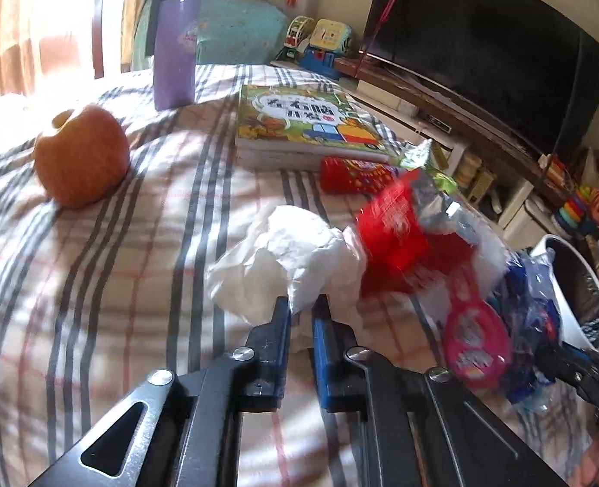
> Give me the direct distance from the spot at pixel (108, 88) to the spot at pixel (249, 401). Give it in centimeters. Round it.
Roughly 55 cm.
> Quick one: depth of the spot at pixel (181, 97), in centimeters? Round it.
Roughly 30 cm.
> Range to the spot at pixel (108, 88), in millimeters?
Roughly 336 mm.
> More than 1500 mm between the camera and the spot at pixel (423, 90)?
No.
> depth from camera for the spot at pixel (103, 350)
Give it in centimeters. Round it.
Roughly 11 cm.
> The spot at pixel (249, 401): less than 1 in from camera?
No.
